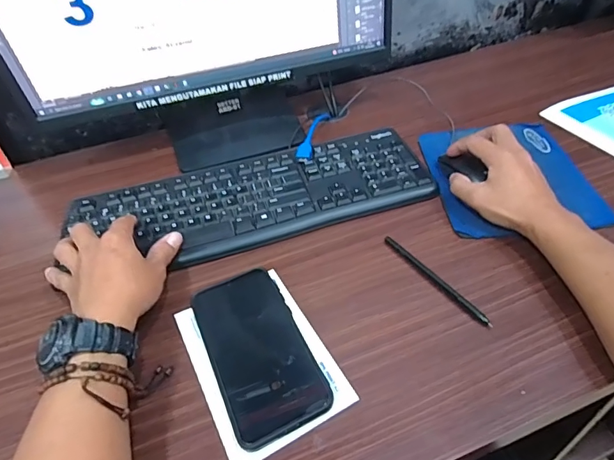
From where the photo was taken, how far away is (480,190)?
43.1 cm

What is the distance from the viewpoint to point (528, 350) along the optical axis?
1.137ft

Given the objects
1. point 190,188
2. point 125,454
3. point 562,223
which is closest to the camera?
point 125,454

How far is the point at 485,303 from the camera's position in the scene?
0.385 m

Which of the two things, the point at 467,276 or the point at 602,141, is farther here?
the point at 602,141

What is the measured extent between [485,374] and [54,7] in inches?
23.00

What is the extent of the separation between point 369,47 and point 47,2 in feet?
1.322

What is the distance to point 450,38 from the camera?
80.1cm

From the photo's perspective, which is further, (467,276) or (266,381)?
(467,276)

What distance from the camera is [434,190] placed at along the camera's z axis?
49.3 cm

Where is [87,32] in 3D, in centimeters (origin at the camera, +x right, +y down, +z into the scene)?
(-25.9, -23.4, 50.6)

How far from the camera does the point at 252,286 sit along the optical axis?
406 mm

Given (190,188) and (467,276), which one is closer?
(467,276)

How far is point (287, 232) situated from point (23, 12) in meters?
0.383

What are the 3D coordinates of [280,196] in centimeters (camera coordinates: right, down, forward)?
(-3.0, -4.0, 50.0)

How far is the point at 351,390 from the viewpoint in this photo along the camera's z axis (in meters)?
0.336

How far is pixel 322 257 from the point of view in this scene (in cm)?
45.0

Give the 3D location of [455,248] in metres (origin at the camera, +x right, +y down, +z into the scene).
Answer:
(0.159, 0.020, 0.436)

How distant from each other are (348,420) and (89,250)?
276mm

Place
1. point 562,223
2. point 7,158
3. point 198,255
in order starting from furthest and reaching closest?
point 7,158, point 198,255, point 562,223

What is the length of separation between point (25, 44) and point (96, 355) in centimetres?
40.0

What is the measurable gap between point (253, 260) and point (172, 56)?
29.7 cm

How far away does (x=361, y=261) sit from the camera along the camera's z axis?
44.0cm
